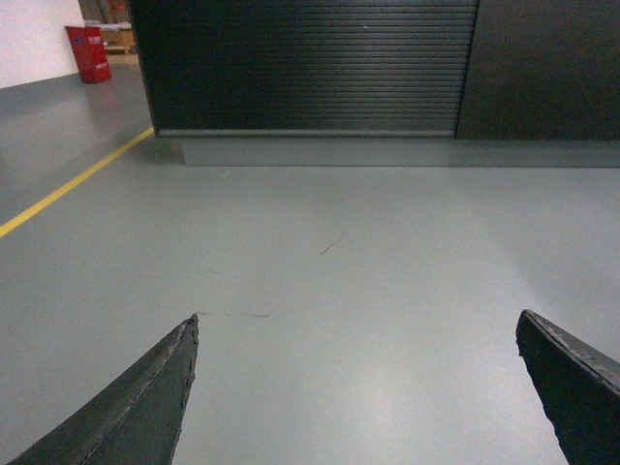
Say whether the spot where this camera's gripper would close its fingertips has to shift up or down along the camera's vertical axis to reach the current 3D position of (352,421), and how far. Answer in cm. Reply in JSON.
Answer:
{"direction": "down", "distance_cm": 31.1}

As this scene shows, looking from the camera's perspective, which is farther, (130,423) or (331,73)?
(331,73)

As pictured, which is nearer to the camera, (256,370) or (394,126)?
(256,370)

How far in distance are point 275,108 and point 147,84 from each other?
53.4 centimetres

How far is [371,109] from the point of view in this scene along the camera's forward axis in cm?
162.4

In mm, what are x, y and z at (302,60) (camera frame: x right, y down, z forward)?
(-60, -718, 1540)

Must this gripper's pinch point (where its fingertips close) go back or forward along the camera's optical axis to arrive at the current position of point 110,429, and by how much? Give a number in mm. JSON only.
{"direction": "back", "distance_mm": 35}

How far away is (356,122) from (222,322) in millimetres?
1084

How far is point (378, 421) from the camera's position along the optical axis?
70.5 cm

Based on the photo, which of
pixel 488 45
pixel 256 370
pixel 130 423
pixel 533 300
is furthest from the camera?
pixel 488 45

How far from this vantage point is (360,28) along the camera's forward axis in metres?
1.479

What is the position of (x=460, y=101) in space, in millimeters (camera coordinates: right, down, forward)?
(590, -574, 1592)

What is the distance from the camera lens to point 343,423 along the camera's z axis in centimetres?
70.3

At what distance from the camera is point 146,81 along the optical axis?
157.8 centimetres

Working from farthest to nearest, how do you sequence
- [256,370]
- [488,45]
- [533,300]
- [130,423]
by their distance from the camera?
[488,45]
[533,300]
[256,370]
[130,423]

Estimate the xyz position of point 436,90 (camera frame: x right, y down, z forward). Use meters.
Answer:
(0.485, -0.613, 1.578)

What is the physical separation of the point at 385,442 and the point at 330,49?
139.3 cm

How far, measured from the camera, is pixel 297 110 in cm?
163.7

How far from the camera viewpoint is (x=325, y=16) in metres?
1.463

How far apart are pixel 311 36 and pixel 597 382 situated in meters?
1.645

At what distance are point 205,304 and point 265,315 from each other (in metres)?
0.162

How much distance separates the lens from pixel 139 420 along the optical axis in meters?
0.073

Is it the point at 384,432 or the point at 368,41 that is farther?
the point at 368,41

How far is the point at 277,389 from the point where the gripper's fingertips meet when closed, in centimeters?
72.2

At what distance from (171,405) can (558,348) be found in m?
0.084

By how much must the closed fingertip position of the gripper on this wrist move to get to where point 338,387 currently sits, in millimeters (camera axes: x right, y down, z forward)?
(32, 270, 668)

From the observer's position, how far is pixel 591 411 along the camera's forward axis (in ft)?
0.241
